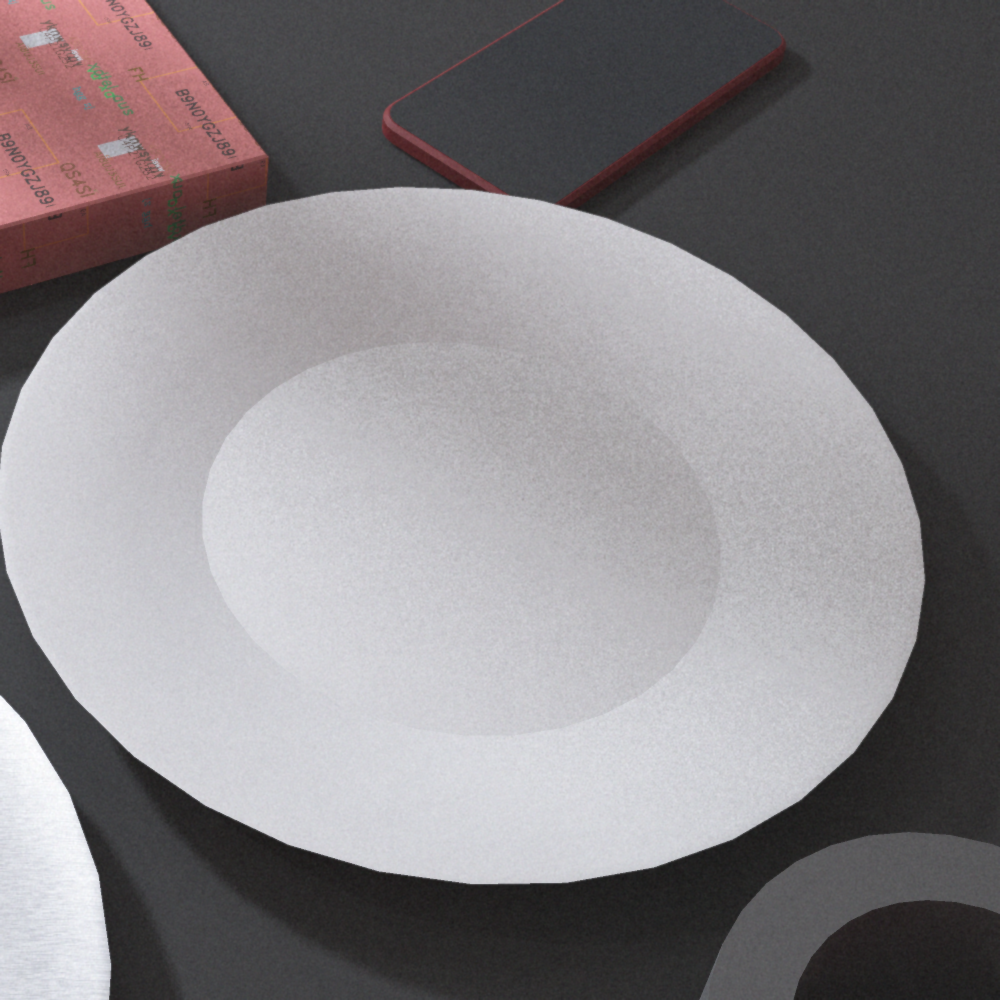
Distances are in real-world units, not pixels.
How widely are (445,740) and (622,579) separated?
3.00 inches

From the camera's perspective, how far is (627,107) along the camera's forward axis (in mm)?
702

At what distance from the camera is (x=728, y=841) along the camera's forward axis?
20.27 inches

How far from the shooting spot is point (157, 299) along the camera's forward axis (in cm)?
59.5

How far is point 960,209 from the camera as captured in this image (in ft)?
2.301

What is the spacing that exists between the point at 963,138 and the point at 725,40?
0.092 meters

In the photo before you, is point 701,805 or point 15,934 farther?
point 701,805

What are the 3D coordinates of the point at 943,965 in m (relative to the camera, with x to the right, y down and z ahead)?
(0.102, 0.107, 0.473)

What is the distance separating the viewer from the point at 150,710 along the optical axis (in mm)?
498

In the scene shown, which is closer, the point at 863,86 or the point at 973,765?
the point at 973,765

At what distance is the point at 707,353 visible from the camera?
617 millimetres

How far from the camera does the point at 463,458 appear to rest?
586 mm

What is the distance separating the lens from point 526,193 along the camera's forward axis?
663 mm

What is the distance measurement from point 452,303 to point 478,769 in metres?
0.170

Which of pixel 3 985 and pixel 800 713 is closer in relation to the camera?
pixel 3 985

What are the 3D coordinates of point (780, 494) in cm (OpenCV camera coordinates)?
(8.0, -0.2, 58.5)

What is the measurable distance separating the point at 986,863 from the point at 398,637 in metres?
0.163
